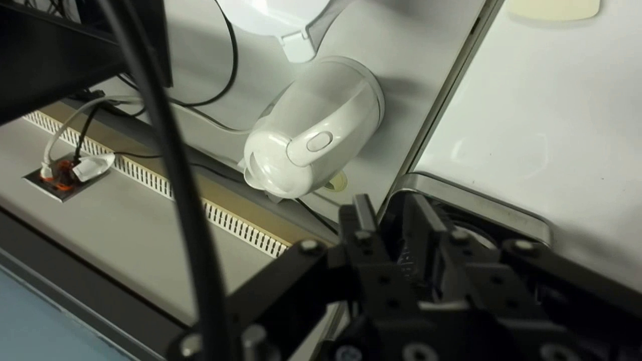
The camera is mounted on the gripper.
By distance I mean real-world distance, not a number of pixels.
Question: How far is the spot at (596,73) located from the spot at (470,324)?
Answer: 37.3 centimetres

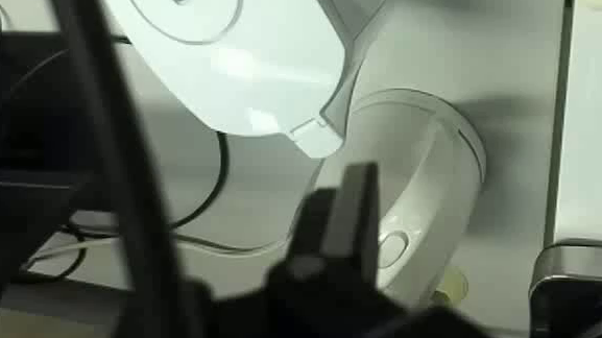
Question: How far is the spot at (198,112) located from the spot at (591,45)?
Answer: 27.8 centimetres

